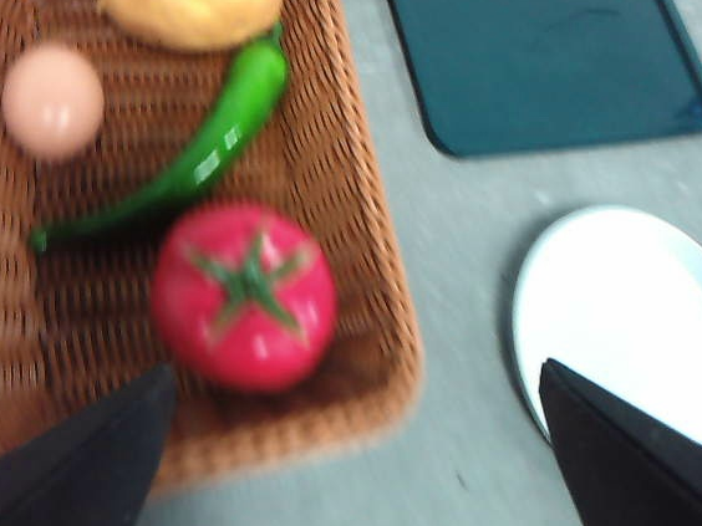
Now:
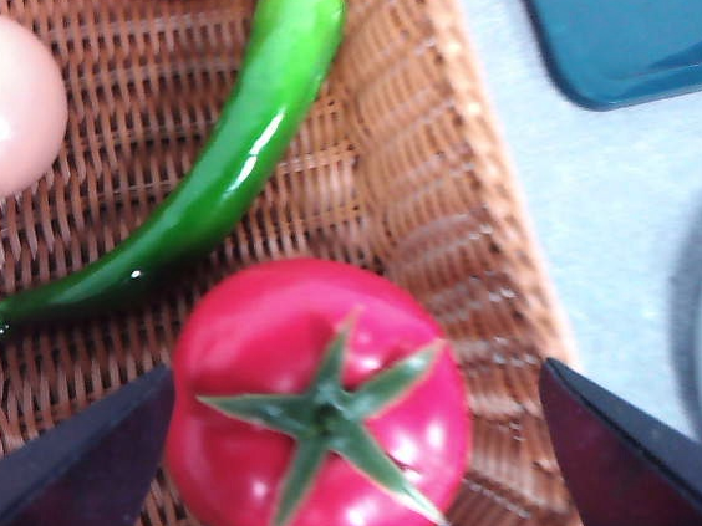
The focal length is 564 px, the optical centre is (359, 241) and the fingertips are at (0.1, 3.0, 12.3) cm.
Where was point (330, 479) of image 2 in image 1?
[250, 320]
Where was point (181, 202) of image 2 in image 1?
[168, 175]
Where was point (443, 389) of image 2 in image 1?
[320, 283]
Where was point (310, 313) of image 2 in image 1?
[247, 225]
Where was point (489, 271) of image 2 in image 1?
[362, 234]
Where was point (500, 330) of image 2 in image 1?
[368, 276]
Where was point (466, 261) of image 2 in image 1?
[349, 230]
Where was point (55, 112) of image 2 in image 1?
[95, 112]
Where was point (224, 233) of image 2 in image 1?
[195, 201]
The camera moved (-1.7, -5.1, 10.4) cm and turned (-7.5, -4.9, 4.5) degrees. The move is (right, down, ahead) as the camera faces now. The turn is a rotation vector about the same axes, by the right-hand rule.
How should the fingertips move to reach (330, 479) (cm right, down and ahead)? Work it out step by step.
Same point in image 1: (250, 320)
Lens distortion: small
With the camera's turn undone = (250, 320) rotated by (7.5, 4.9, -4.5) degrees = (304, 251)
Disparity in y = 251 - 479 = -228 px
Pixels from centre = 251 - 241 = 10 px
Depth = (focal length * move down - pixels from centre * move ahead) / disparity = (564 * (-5.1) - 10 * 10.4) / (-228) = (-2876.4 - 104) / (-228) = -2980.4 / (-228) = 13.1 cm
Right of the camera = (x - centre x) * depth / focal length = (330 - 359) * 13.1 / 564 = -0.7 cm
Down from the camera = (y - centre y) * depth / focal length = (479 - 241) * 13.1 / 564 = 5.5 cm
Offset = (right, down, depth) - fingertips = (-0.7, 5.5, 13.1) - (0.1, 3.0, 12.3) = (-0.8, 2.5, 0.8) cm
Would the fingertips close on that exact spot? no
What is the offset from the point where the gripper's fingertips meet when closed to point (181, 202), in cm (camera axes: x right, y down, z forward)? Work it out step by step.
Same point in image 1: (168, 175)
Lens distortion: small
With the camera's turn undone = (168, 175) rotated by (7.5, 4.9, -4.5) degrees = (209, 115)
Disparity in y = 115 - 202 = -87 px
Pixels from centre = 115 - 241 = -126 px
Depth = (focal length * move down - pixels from centre * move ahead) / disparity = (564 * (-5.1) - (-126) * 10.4) / (-87) = (-2876.4 - (-1310.4)) / (-87) = -1566 / (-87) = 18.0 cm
Right of the camera = (x - centre x) * depth / focal length = (181 - 359) * 18.0 / 564 = -5.7 cm
Down from the camera = (y - centre y) * depth / focal length = (202 - 241) * 18.0 / 564 = -1.2 cm
Offset = (right, down, depth) - fingertips = (-5.7, -1.2, 18.0) - (0.1, 3.0, 12.3) = (-5.8, -4.2, 5.7) cm
Would the fingertips close on that exact spot? no
